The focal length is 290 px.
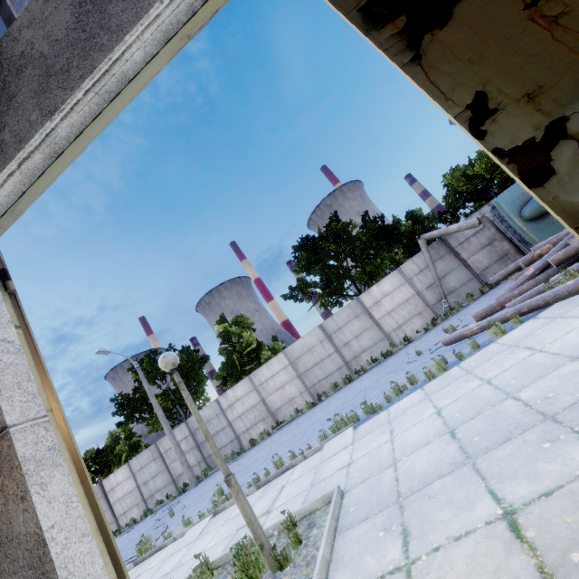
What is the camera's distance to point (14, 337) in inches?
74.7

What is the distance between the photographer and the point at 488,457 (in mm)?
3326

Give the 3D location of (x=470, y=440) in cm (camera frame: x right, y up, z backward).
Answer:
(242, -201, -386)

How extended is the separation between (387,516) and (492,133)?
412 centimetres

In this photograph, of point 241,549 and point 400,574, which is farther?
point 241,549

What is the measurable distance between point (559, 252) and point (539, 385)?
6.25m

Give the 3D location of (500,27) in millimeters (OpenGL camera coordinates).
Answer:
(926, 1148, -1269)

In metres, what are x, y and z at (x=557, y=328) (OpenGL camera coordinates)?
(4.94, -0.73, -5.34)

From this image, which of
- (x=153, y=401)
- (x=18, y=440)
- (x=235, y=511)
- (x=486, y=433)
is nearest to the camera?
(x=18, y=440)

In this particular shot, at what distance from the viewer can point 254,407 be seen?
1875cm

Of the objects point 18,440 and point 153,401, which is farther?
point 153,401

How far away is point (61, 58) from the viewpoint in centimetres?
177

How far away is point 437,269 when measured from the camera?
16.5 meters

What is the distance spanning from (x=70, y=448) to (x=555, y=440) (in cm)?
426

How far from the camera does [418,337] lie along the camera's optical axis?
15.4 metres

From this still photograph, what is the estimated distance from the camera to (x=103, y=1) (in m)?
1.71

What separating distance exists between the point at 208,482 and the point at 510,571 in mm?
17087

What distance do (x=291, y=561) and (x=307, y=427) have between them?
28.1 ft

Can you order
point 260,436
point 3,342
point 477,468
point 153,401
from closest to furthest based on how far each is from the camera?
point 3,342 < point 477,468 < point 260,436 < point 153,401

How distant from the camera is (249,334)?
2130cm

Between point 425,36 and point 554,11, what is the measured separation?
1.62ft

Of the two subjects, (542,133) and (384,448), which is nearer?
(542,133)

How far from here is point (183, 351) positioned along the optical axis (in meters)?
27.1
